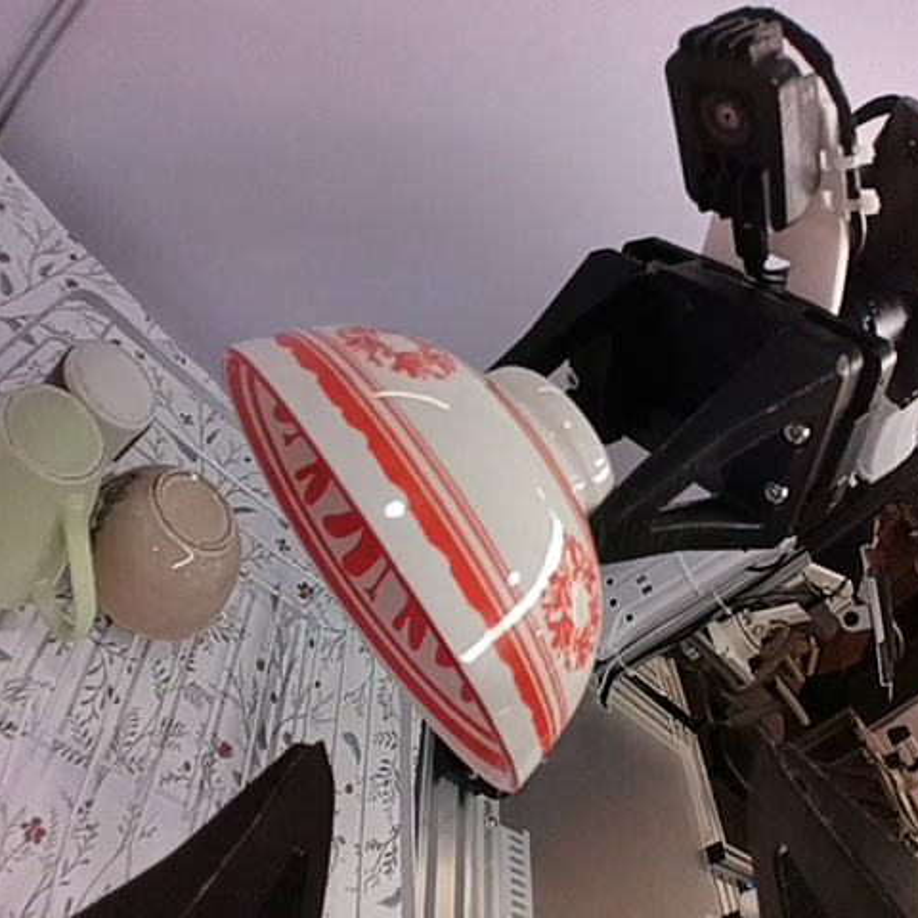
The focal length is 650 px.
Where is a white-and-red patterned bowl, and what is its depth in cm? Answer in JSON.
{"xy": [437, 486], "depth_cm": 9.4}
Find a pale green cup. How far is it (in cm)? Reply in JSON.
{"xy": [20, 486], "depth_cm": 21.7}
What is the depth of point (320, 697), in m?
0.448
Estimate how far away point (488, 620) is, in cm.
9.4
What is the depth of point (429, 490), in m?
0.093
